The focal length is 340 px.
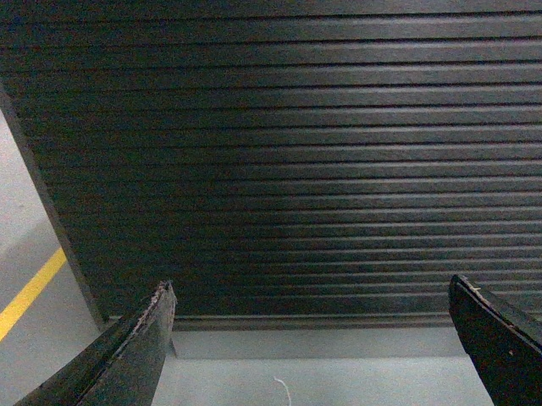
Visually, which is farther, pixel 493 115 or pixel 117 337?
pixel 493 115

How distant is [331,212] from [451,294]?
361 millimetres

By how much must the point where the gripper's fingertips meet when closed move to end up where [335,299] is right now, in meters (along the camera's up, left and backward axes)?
(-0.120, -0.081, -0.443)

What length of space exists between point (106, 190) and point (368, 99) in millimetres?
345

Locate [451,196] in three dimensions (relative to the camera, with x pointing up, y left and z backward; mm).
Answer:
(17, -225, -444)

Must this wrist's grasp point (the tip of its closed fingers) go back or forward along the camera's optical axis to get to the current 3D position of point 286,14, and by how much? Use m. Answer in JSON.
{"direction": "forward", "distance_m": 0.238}

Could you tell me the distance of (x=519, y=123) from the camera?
396 mm

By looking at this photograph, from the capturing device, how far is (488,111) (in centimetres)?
38.9

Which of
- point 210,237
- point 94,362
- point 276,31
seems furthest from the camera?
point 210,237

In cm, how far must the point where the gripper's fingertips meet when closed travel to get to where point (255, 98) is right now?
31.9

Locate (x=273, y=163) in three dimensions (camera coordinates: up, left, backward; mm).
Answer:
(57, 8, -421)

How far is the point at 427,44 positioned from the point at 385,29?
0.157 feet

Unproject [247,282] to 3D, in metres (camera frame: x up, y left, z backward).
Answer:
(-0.111, 0.049, -0.520)

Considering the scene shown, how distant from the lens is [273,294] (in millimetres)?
534

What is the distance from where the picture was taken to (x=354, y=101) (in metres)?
0.384

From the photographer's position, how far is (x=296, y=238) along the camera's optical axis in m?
0.479

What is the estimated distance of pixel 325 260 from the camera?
50.3 cm

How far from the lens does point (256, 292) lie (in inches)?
20.97

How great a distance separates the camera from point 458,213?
457 millimetres

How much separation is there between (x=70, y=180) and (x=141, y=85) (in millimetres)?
165

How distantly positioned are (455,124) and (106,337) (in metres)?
0.424

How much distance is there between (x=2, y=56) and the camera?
1.134ft

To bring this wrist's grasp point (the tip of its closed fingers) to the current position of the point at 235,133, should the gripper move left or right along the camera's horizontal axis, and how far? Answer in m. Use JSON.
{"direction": "left", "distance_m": 0.060}

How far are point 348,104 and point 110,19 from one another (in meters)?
0.263

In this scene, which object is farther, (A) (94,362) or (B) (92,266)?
(B) (92,266)

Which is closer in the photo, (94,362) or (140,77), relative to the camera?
(94,362)

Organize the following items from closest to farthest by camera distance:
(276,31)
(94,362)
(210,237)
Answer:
(94,362), (276,31), (210,237)
